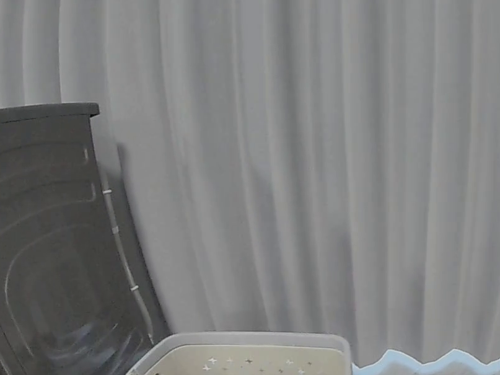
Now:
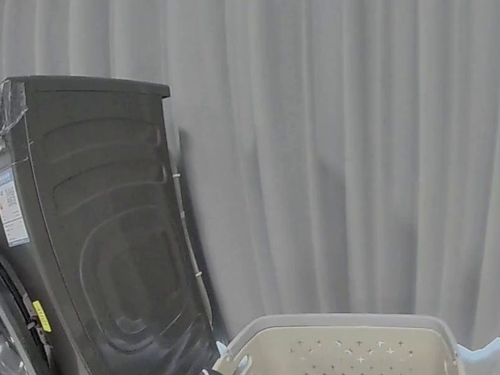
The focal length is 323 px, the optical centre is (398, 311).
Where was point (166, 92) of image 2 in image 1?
[94, 111]
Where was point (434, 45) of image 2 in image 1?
[359, 39]
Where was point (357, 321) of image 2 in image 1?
[266, 340]
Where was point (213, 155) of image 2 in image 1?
[151, 167]
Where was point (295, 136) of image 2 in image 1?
[227, 144]
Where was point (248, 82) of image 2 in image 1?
[177, 92]
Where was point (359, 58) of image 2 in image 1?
[282, 60]
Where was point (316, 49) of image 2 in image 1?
[244, 54]
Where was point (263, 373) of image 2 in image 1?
out of view
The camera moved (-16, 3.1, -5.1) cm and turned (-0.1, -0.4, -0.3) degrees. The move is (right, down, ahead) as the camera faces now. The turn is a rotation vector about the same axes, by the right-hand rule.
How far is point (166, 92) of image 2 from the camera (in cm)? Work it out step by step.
In image 1: (94, 111)
Lens distortion: too large to triangulate
Estimated depth ≈ 53.3 cm
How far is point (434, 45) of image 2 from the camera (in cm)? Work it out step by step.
In image 1: (359, 39)
Lens distortion: too large to triangulate
Estimated depth ≈ 62.1 cm
